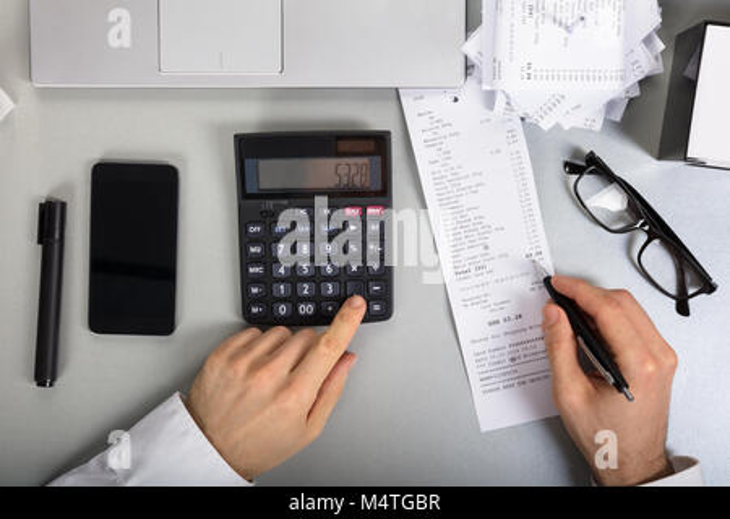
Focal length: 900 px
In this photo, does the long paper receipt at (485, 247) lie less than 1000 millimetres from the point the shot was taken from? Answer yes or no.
Yes.
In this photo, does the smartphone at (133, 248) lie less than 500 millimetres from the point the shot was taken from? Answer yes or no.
No.
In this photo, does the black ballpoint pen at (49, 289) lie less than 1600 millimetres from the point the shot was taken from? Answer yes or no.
Yes.
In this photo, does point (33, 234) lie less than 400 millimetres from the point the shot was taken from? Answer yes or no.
No.
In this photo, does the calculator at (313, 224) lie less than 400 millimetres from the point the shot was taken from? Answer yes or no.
No.
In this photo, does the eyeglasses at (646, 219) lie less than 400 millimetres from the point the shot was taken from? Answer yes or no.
No.
